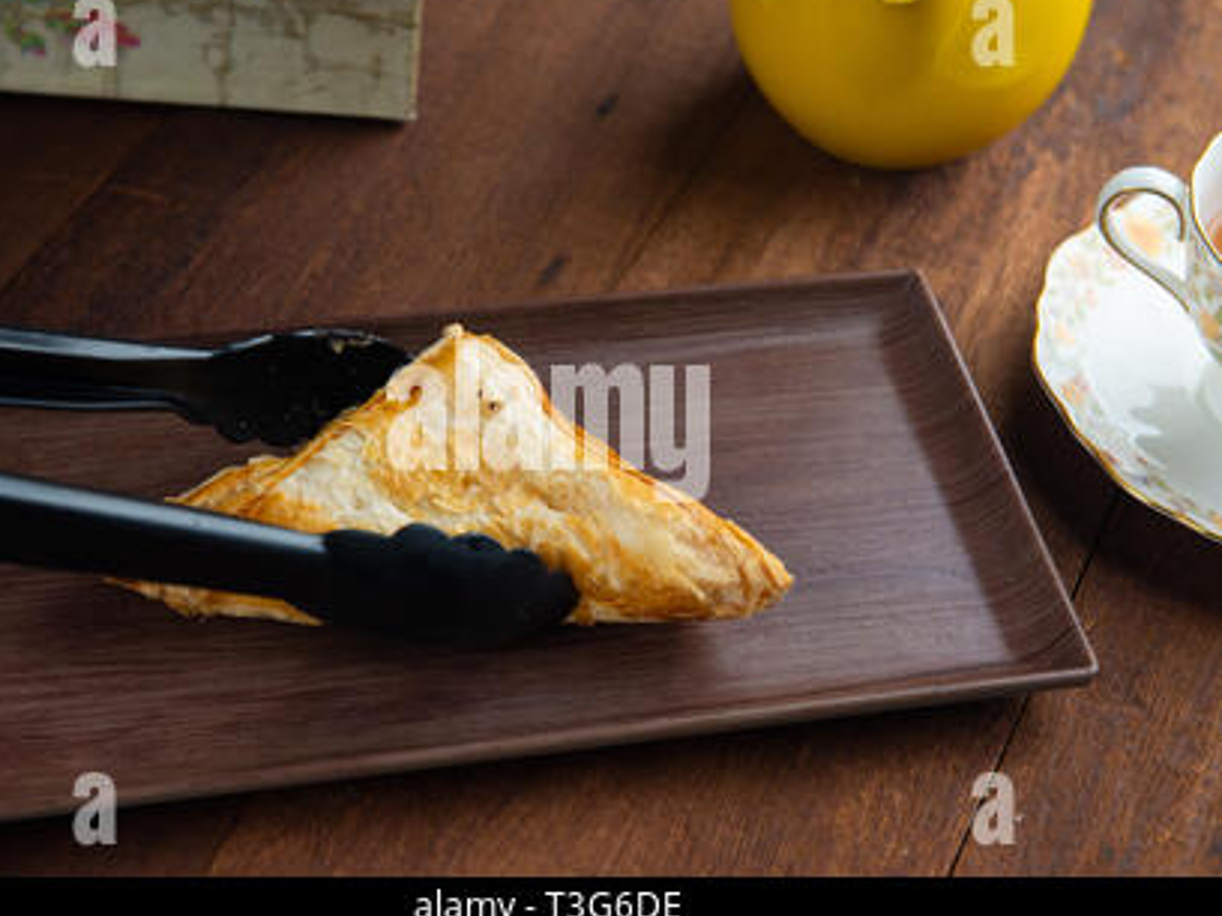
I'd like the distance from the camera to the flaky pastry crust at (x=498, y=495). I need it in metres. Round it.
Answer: Roughly 0.48 metres.
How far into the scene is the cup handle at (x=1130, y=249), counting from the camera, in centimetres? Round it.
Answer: Roughly 52 centimetres.
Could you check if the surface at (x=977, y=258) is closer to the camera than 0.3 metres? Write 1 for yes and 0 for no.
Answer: 0
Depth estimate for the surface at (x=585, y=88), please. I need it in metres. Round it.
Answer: Roughly 0.63 metres.
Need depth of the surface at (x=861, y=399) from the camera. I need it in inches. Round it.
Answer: Roughly 21 inches.
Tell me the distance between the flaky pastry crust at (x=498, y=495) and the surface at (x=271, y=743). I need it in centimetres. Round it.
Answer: Roughly 8 centimetres.
